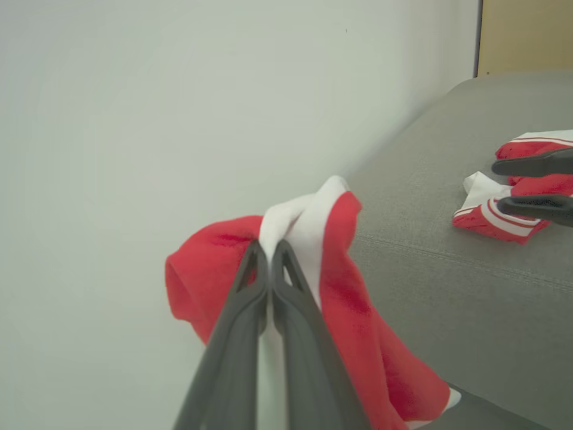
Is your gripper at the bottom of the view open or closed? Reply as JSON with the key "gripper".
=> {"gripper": "closed"}
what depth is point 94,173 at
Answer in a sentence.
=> The depth is 33.0 centimetres.
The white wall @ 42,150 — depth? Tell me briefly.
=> 28.8 centimetres or so.
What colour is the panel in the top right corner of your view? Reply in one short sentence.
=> The panel in the top right corner is tan.
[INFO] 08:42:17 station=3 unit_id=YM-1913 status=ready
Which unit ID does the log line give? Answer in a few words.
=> Unit ID YM-1913
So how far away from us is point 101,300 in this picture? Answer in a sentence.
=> That's 36.6 centimetres.
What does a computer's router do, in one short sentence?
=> A router passes data between networks, such as a home network and the internet.
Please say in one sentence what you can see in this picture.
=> My gripper is pinching a red and white cloth in front of a pale area and a grey surface, with another similar piece of cloth beside dark gripper fingers on the right.
